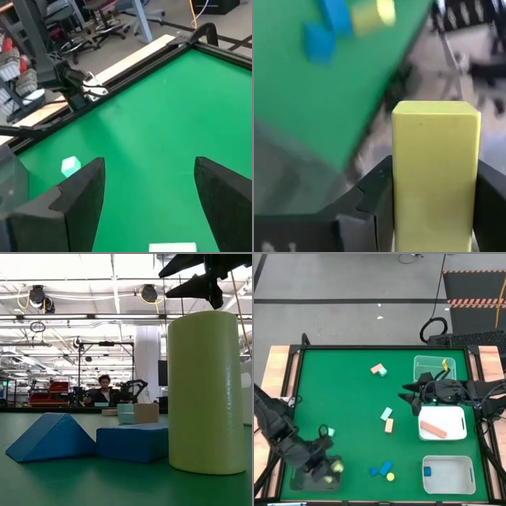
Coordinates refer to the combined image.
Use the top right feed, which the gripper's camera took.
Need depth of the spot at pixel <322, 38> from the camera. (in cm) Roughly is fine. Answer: ~28 cm.
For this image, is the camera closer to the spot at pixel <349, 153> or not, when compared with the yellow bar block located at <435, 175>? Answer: Nope.
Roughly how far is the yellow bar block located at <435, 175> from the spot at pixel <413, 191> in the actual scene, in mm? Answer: ~10 mm.
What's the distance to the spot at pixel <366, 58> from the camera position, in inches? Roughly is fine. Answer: ~14 in.
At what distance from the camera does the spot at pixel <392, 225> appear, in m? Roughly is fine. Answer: ~0.09 m.
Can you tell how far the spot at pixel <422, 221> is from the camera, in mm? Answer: ~83 mm.
